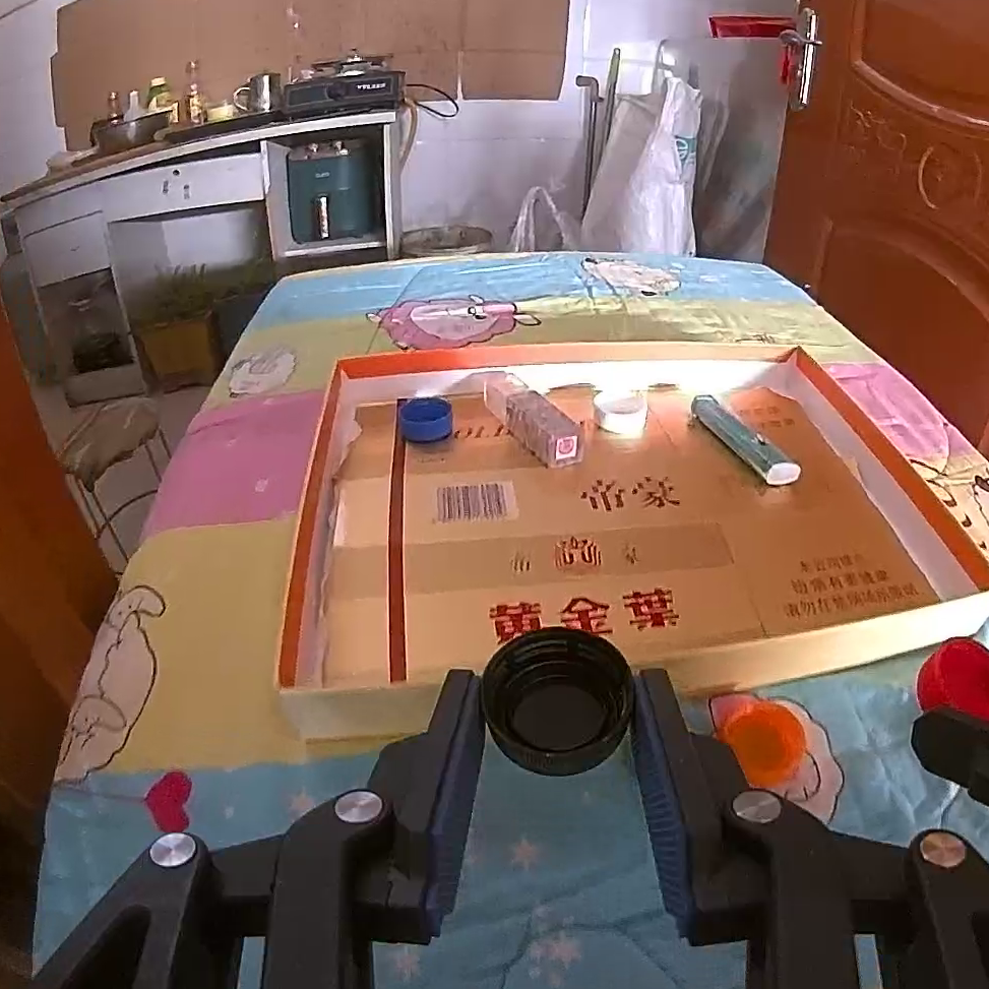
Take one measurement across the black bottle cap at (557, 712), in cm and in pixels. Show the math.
Actual size ≈ 3.0 cm
Opposite edges: (557, 627), (557, 775)
Size in the image = 775 − 627 = 148 px
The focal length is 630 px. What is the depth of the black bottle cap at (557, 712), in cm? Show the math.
Distance from the camera = focal length × actual size / size in the image = 630 × 3.0 / 148 = 12.8 cm
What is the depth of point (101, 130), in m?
1.121
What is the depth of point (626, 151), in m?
1.338
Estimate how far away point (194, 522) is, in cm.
27.6
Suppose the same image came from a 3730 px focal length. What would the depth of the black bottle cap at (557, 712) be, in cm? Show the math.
Distance from the camera = focal length × actual size / size in the image = 3730 × 3.0 / 148 = 75.6 cm
